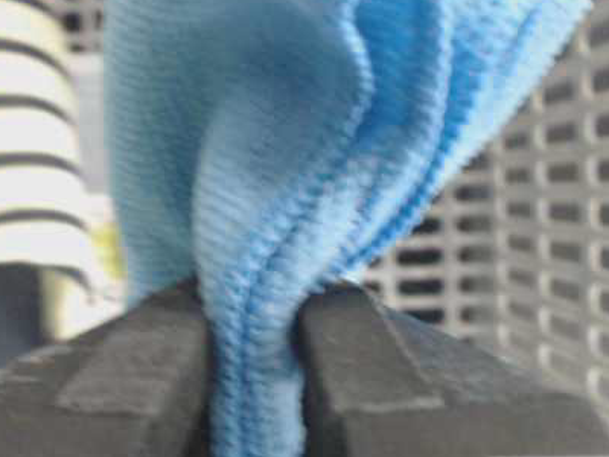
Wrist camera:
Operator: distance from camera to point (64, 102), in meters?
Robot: It's 0.35 m away.
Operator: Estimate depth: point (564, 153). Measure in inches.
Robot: 14 in or so.
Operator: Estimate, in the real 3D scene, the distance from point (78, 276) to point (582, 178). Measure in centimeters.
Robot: That's roughly 18 cm.
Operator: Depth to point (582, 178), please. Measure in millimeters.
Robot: Somewhere near 351 mm.
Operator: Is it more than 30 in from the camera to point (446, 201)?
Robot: No.
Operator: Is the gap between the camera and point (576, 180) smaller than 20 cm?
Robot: No.
